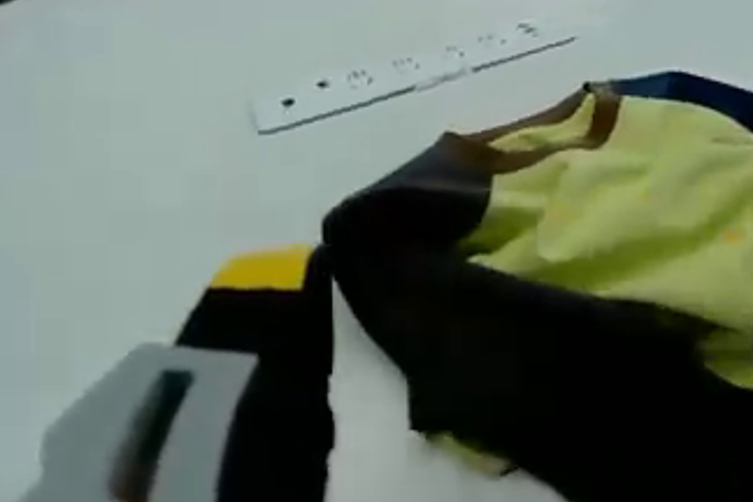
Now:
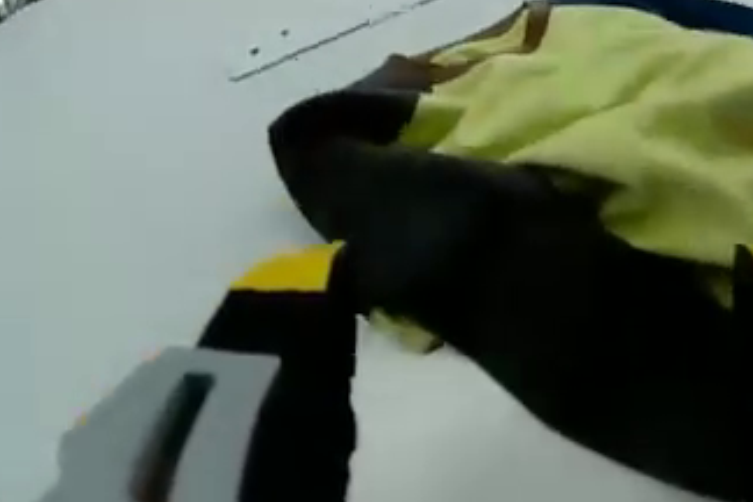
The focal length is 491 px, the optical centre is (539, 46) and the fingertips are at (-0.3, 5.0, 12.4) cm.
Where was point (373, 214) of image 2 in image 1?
[447, 337]
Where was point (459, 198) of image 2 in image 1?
[554, 332]
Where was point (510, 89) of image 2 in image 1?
[592, 194]
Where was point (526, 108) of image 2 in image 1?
[613, 223]
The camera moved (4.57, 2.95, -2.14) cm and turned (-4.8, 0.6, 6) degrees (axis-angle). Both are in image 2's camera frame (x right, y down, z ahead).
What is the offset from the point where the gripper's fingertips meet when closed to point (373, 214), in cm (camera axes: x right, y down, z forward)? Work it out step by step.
In image 1: (447, 337)
Lens distortion: too large to triangulate
Depth by eye ≈ 19.6 cm
Right of the camera ≈ -7.2 cm
Down from the camera ≈ 7.3 cm
Offset = (right, down, depth) - fingertips = (-7.2, 7.3, 19.6) - (-0.3, 5.0, 12.4) = (-6.9, 2.3, 7.2) cm
Between the fingers? no
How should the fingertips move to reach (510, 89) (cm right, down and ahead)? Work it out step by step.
In image 1: (592, 194)
Lens distortion: small
Without the rotation = (592, 194) rotated by (4.8, -0.6, -6) degrees = (598, 144)
Parallax in x = 598 - 510 = 88 px
Pixels from centre = 598 - 539 = 59 px
Depth = (focal length × move right - pixels from centre × move ahead) / parallax = (491 × 4.57 - 59 × (-2.14)) / 88 = (2243.87 - (-126.26)) / 88 = 2370.13 / 88 = 26.9 cm
Right of the camera = (x - centre x) × depth / focal length = (510 - 539) × 26.9 / 491 = -1.6 cm
Down from the camera = (y - centre y) × depth / focal length = (89 - 46) × 26.9 / 491 = 2.4 cm
Offset = (right, down, depth) - fingertips = (-1.6, 2.4, 26.9) - (-0.3, 5.0, 12.4) = (-1.3, -2.6, 14.5) cm
Between the fingers? no
